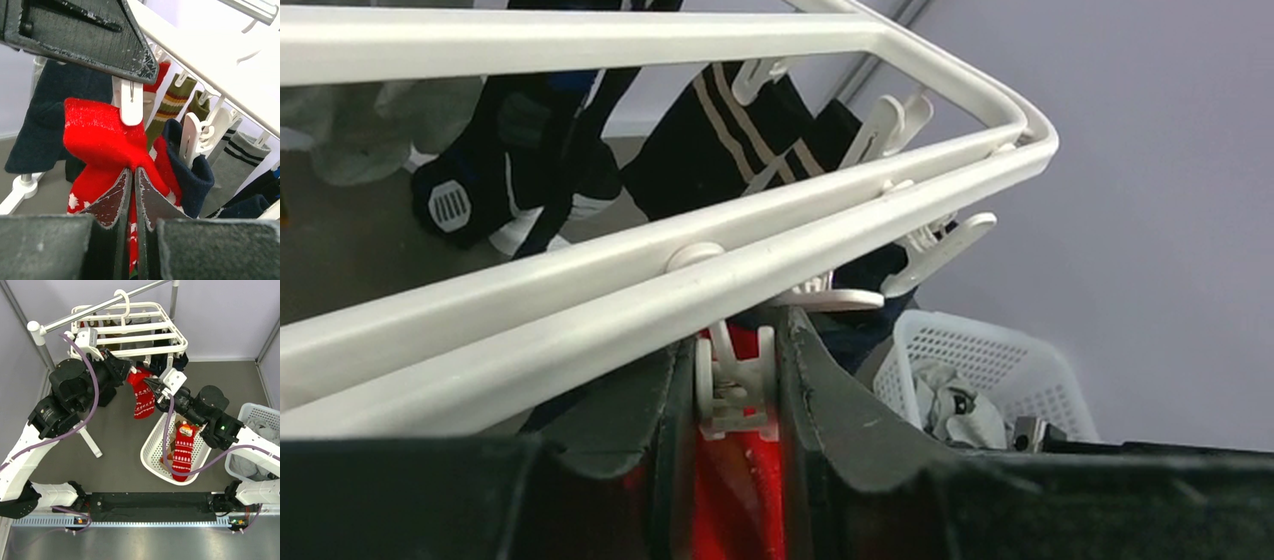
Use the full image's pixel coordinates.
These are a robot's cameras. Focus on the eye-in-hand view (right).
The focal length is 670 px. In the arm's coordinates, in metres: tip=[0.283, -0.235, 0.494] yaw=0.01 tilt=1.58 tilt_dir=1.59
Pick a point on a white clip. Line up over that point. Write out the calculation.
White clip: pixel (735, 381)
Spot straight below the gripper: (739, 322)
Gap right in the image ≈ -0.003 m
Gap up in the image ≈ -0.018 m
Image right, in the arm's axes = (cos(yaw), sin(yaw)) = (cos(0.01), sin(0.01)) = (1.000, 0.010)
Image up, in the arm's axes = (-sin(yaw), cos(yaw)) = (-0.010, 1.000)
Move = gap right * image right + gap up * image up = -0.003 * (1.000, 0.010) + (-0.018) * (-0.010, 1.000) = (-0.003, -0.018) m
Goal = tip + move = (0.283, -0.235) + (-0.003, -0.018) = (0.280, -0.253) m
Distance to move = sqrt((-0.003)^2 + (-0.018)^2) = 0.018 m
Lined up before moving (within 0.02 m)? 0.018 < 0.02, so yes
